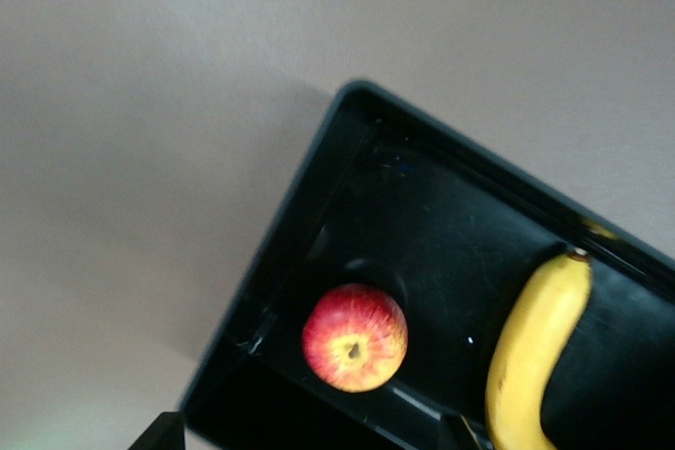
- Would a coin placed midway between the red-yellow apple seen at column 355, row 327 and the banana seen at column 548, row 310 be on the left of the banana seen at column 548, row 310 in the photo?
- Yes.
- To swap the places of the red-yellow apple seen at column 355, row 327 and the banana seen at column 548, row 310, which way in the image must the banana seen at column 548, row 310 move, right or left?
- Left.
